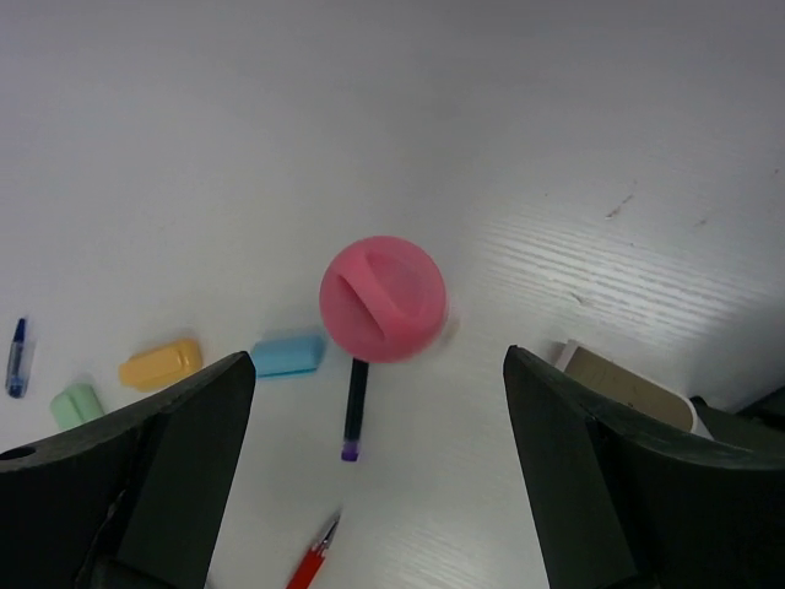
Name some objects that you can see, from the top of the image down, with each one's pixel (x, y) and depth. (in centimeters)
- pink round cup: [383, 300]; 14.4 cm
- blue highlighter cap: [303, 355]; 26.4 cm
- blue pen: [15, 384]; 30.7 cm
- green eraser: [76, 405]; 28.9 cm
- black marker: [355, 409]; 26.8 cm
- red pen: [307, 569]; 26.6 cm

